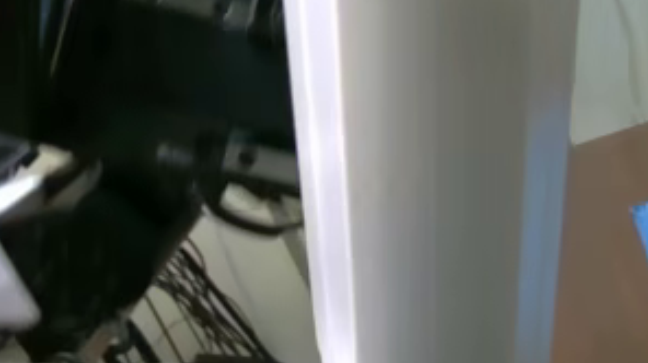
Along the depth axis, the surface at 589,340 lies beyond the surface at 471,261 by 18.8 inches.
Along the depth axis, the surface at 609,307 lies beyond the surface at 539,162 by 19.8 inches.
Along the depth axis, the surface at 263,64 lies beyond the surface at 329,197 by 6.6 inches.
